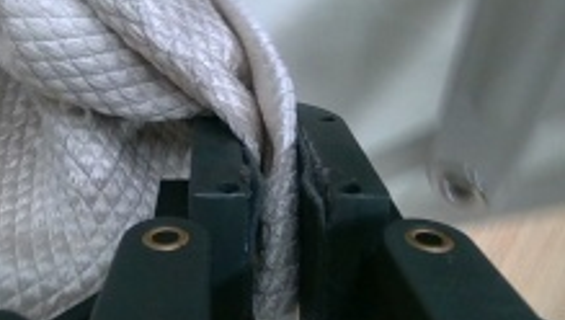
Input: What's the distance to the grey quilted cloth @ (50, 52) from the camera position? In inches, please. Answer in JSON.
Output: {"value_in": 3.5}
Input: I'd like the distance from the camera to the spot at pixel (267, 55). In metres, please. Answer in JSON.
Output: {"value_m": 0.095}
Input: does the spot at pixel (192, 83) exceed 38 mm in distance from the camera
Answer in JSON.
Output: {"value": true}
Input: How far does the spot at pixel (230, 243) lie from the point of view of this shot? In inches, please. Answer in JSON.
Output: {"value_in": 3.0}
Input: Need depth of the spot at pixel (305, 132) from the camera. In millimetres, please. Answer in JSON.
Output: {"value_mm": 94}
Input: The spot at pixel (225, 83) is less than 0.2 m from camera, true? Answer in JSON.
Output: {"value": true}
